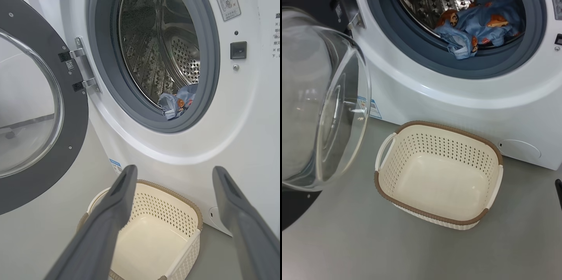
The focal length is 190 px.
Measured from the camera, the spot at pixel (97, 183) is 79.7 cm away.
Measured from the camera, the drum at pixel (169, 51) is 60.5 cm away.
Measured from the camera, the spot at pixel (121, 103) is 49.5 cm away.
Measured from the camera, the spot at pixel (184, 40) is 57.3 cm away.
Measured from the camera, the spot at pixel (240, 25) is 21.8 cm away.
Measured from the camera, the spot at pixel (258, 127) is 24.3 cm away.
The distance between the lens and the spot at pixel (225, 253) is 41.6 cm.
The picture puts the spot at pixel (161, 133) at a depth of 44.7 cm.
